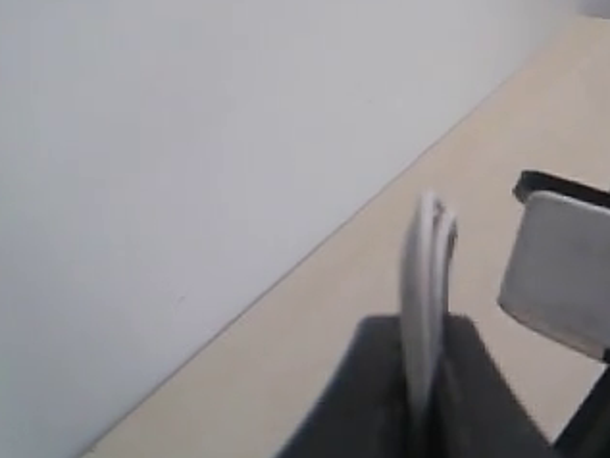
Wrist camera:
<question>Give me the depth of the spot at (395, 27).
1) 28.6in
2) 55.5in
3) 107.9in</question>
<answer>1</answer>
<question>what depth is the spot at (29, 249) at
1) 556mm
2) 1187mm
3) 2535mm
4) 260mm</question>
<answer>1</answer>
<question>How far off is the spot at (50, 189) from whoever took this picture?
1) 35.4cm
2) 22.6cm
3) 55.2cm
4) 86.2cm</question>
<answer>3</answer>
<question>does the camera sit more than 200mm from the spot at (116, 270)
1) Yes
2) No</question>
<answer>1</answer>
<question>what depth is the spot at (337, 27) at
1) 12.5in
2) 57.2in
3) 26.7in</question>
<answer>3</answer>
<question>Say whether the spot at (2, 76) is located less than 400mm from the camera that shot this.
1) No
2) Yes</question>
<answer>1</answer>
